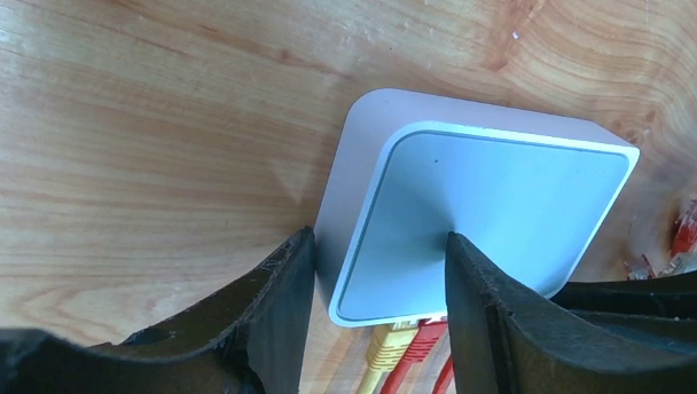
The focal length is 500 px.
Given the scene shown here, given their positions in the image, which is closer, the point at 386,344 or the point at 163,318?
the point at 163,318

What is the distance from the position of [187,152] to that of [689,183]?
23.4 centimetres

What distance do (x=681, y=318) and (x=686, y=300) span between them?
1.5 centimetres

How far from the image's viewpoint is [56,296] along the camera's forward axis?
13.4cm

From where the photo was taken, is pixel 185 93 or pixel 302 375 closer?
pixel 185 93

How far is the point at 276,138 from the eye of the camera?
0.133 m

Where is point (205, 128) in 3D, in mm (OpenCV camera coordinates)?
(-35, -17, 124)

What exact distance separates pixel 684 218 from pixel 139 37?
0.263 metres

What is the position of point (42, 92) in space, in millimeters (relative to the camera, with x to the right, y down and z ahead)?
(-63, -22, 106)

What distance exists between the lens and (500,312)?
86mm

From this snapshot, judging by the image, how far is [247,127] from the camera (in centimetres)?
12.8

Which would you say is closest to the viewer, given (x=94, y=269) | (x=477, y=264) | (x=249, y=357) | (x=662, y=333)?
(x=249, y=357)

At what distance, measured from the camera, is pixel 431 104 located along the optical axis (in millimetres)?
132

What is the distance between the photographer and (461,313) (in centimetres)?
11.5

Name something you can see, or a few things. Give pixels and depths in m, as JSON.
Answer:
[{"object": "yellow plug", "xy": [384, 345], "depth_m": 0.178}]

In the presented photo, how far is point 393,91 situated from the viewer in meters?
0.136

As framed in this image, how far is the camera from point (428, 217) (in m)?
0.139

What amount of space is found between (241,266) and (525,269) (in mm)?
97
